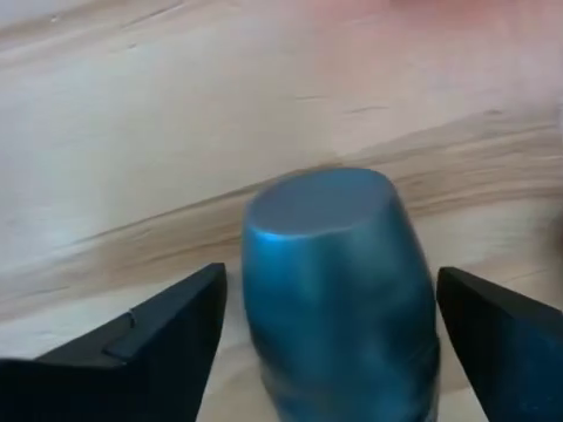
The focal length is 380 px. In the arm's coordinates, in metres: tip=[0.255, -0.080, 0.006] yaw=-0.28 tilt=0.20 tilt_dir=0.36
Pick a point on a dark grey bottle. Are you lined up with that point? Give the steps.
Dark grey bottle: pixel (337, 293)
Where the gripper would land: (333, 280)
Gap right in the picture: about -0.005 m
Gap up in the picture: about 0.006 m (measured parallel to the ground, though from here the point appears below the landing spot)
Picture right, in the arm's axes = (cos(yaw), sin(yaw)) = (cos(-0.28), sin(-0.28)) = (0.961, -0.276)
Picture up, in the arm's axes = (-sin(yaw), cos(yaw)) = (0.276, 0.961)
Move = gap right * picture right + gap up * picture up = -0.005 * (0.961, -0.276) + 0.006 * (0.276, 0.961) = (-0.003, 0.007) m
New position = tip + move = (0.255, -0.080) + (-0.003, 0.007) = (0.252, -0.073) m
Distance to move = sqrt((-0.003)^2 + 0.007^2) = 0.008 m
Lined up (within 0.02 m)? 0.008 < 0.02, so yes
